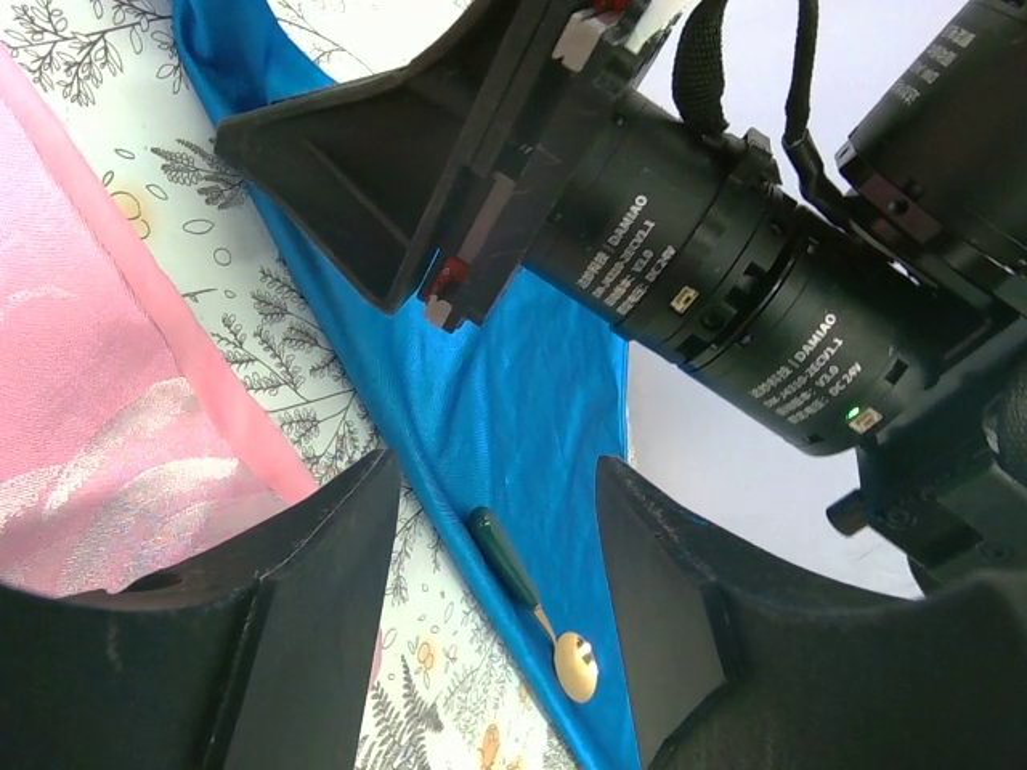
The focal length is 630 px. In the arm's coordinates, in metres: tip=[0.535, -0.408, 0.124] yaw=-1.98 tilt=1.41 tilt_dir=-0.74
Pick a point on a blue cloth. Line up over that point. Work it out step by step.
Blue cloth: pixel (498, 416)
Spot straight below the gripper: (245, 490)
Error right in the picture: about 0.170 m
Error up in the picture: about 0.070 m
Picture right, in the arm's axes = (cos(yaw), sin(yaw)) = (cos(-1.98), sin(-1.98)) = (-0.398, -0.917)
Picture up, in the arm's axes = (-sin(yaw), cos(yaw)) = (0.917, -0.398)
Move = error right * picture right + error up * picture up = 0.170 * (-0.398, -0.917) + 0.070 * (0.917, -0.398) = (-0.003, -0.184) m
New position = tip + move = (0.535, -0.408) + (-0.003, -0.184) = (0.532, -0.592) m
Length of the move = sqrt((-0.003)^2 + (-0.184)^2) = 0.184 m
Lined up to begin with (within 0.02 m)? 0.184 >= 0.02, so no
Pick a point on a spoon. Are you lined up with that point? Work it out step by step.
Spoon: pixel (575, 664)
Spot straight below the gripper: (245, 490)
Error right in the picture: about 0.260 m
Error up in the picture: about -0.065 m
Picture right, in the arm's axes = (cos(yaw), sin(yaw)) = (cos(-1.98), sin(-1.98)) = (-0.398, -0.917)
Picture up, in the arm's axes = (-sin(yaw), cos(yaw)) = (0.917, -0.398)
Move = error right * picture right + error up * picture up = 0.260 * (-0.398, -0.917) + (-0.065) * (0.917, -0.398) = (-0.163, -0.213) m
New position = tip + move = (0.535, -0.408) + (-0.163, -0.213) = (0.372, -0.621) m
Length of the move = sqrt((-0.163)^2 + (-0.213)^2) = 0.268 m
Lined up (within 0.02 m)? 0.268 >= 0.02, so no
